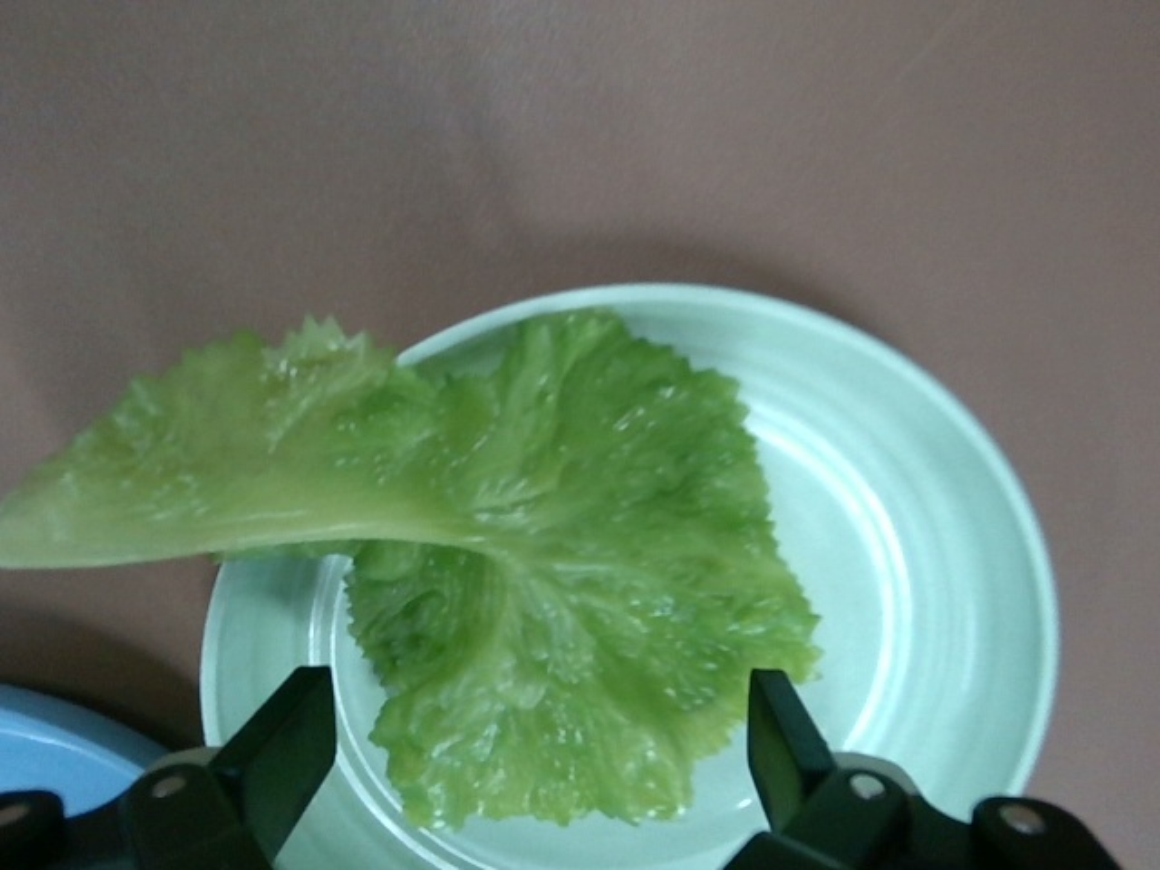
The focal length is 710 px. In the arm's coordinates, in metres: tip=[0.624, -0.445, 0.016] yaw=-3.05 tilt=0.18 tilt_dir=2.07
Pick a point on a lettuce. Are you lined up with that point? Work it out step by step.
Lettuce: pixel (570, 584)
Where the gripper would land: (541, 708)
Gap right in the picture ~ 0.006 m
Gap up in the picture ~ 0.037 m
Picture right, in the arm's axes = (cos(yaw), sin(yaw)) = (cos(-3.05), sin(-3.05)) = (-0.996, -0.091)
Picture up, in the arm's axes = (-sin(yaw), cos(yaw)) = (0.091, -0.996)
Move = gap right * picture right + gap up * picture up = 0.006 * (-0.996, -0.091) + 0.037 * (0.091, -0.996) = (-0.003, -0.037) m
New position = tip + move = (0.624, -0.445) + (-0.003, -0.037) = (0.621, -0.482) m
Length of the move = sqrt((-0.003)**2 + (-0.037)**2) = 0.037 m
Lined up (within 0.02 m)? 0.037 >= 0.02, so no
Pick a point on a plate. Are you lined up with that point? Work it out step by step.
Plate: pixel (908, 530)
Where the gripper would land: (541, 708)
Gap right in the picture ~ 0.092 m
Gap up in the picture ~ 0.035 m
Picture right, in the arm's axes = (cos(yaw), sin(yaw)) = (cos(-3.05), sin(-3.05)) = (-0.996, -0.091)
Picture up, in the arm's axes = (-sin(yaw), cos(yaw)) = (0.091, -0.996)
Move = gap right * picture right + gap up * picture up = 0.092 * (-0.996, -0.091) + 0.035 * (0.091, -0.996) = (-0.088, -0.043) m
New position = tip + move = (0.624, -0.445) + (-0.088, -0.043) = (0.536, -0.488) m
Length of the move = sqrt((-0.088)**2 + (-0.043)**2) = 0.098 m
Lined up (within 0.02 m)? 0.098 >= 0.02, so no
